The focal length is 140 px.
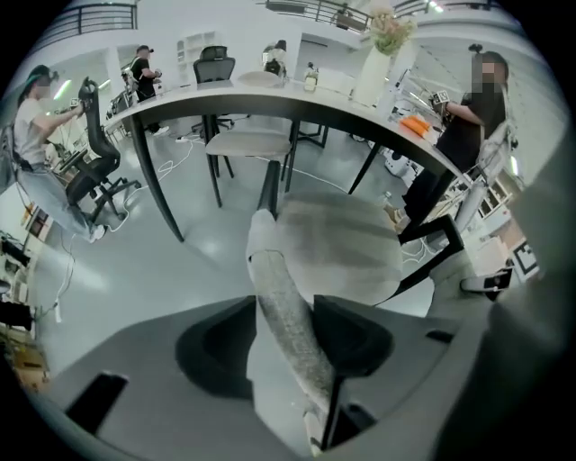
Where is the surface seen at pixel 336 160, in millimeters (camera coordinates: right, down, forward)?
(618, -862, 1504)

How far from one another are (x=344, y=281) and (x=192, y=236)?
0.879 m

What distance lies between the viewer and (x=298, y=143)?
161.2 cm

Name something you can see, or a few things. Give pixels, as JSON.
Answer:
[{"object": "black office chair", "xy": [95, 166]}, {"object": "dark-edged white table", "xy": [270, 96]}]

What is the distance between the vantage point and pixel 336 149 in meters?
1.686

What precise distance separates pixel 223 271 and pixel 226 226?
29.4 centimetres

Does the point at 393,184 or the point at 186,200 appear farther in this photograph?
the point at 393,184

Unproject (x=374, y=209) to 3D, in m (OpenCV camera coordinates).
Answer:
(0.331, -0.079, 0.448)

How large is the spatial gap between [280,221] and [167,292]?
2.555 feet

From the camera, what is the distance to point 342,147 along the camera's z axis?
5.850 feet

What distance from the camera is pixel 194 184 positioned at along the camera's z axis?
999 mm

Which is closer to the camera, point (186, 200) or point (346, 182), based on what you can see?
point (186, 200)

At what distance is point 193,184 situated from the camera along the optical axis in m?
0.998

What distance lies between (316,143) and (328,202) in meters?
1.682

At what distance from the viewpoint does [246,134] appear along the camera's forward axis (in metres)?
0.671

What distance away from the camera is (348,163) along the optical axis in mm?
1528

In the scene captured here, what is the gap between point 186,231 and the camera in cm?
77.9
